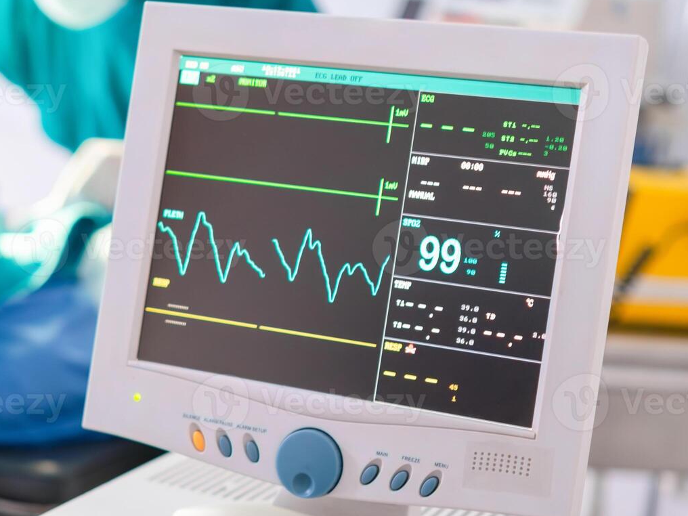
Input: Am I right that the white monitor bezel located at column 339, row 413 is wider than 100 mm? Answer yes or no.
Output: yes
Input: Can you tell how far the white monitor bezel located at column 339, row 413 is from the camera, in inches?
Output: about 33.2 in
